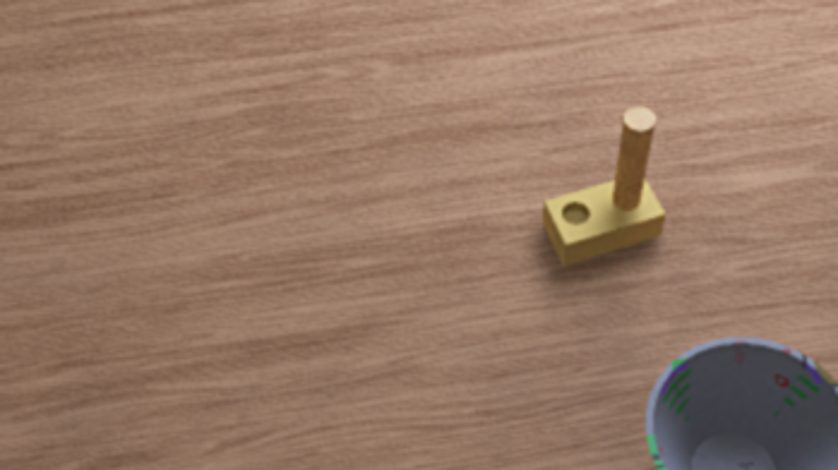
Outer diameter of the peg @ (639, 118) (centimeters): 1.6 cm
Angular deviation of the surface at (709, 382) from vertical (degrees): 27°
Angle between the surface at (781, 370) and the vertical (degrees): 25°
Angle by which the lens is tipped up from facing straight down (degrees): 36°
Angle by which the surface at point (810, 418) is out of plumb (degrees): 27°
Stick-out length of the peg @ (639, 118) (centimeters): 6.7 cm
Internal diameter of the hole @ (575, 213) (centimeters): 1.6 cm
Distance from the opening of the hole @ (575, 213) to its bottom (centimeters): 0.8 cm
